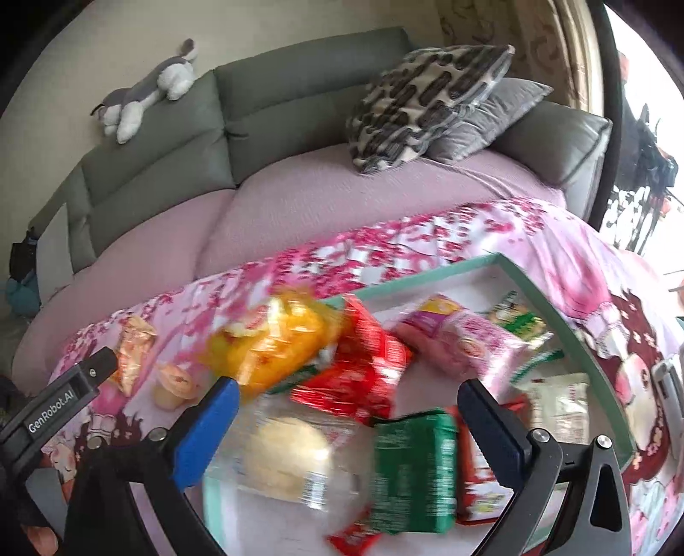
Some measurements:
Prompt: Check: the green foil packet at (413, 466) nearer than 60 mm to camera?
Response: no

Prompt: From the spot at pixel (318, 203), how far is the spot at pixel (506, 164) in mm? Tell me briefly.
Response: Somewhere around 414 mm.

